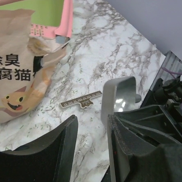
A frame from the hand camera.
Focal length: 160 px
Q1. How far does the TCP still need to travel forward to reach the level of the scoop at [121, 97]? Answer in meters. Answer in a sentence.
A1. Along where the gripper points, the separation between its tips and the scoop at [121, 97] is 0.089 meters.

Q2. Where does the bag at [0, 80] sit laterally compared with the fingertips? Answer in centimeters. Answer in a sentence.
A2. The side-to-side move that centers the gripper on the bag at [0, 80] is 17.0 centimeters to the left.

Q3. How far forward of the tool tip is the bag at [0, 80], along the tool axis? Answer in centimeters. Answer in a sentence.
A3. The bag at [0, 80] lies ahead of the gripper tips, along the gripper axis, by 12.7 centimeters.

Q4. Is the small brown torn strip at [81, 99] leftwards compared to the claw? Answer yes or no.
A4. Yes.

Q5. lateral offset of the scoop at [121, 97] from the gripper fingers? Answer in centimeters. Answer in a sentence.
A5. The side offset from the fingertips to the scoop at [121, 97] works out to 4.3 centimeters to the right.

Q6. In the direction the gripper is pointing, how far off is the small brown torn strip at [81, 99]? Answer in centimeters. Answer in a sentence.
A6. Along the gripper's pointing direction, the small brown torn strip at [81, 99] lies ahead of the fingertips by 23.4 centimeters.

